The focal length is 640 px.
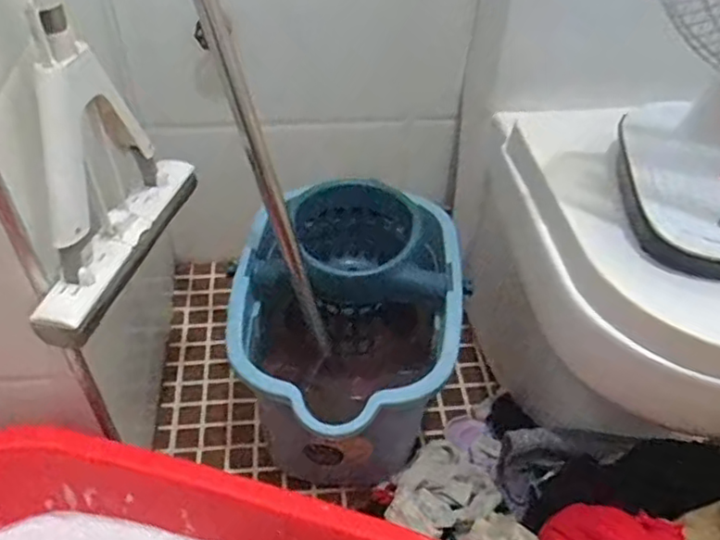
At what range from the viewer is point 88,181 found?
59.7 centimetres

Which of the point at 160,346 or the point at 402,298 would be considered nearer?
the point at 402,298

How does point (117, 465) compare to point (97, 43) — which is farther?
point (97, 43)

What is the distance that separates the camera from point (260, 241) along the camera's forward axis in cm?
85.8

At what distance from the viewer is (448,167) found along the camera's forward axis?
115.1 centimetres

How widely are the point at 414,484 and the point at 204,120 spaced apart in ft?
2.240

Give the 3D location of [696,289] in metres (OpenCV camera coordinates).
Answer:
(0.326, 0.020, 0.631)

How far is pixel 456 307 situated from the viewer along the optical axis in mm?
797

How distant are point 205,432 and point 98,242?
17.57 inches

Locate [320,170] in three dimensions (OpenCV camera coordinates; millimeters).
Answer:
(-71, -172, 1129)

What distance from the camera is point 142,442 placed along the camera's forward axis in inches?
37.99

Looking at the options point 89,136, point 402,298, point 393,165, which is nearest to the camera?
point 89,136

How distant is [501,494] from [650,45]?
65.2cm

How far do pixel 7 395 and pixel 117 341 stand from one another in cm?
37.8

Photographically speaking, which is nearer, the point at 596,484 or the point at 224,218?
the point at 596,484

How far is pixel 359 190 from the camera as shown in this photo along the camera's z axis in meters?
0.899

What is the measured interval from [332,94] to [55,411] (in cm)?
63.5

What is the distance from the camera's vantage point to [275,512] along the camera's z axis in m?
0.679

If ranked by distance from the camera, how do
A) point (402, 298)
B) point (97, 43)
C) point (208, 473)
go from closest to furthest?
point (208, 473), point (402, 298), point (97, 43)

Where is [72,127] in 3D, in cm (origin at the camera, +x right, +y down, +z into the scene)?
(-25.6, -12.6, 56.8)

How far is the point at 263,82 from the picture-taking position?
3.390 ft

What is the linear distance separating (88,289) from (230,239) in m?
0.617

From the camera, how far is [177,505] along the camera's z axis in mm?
709
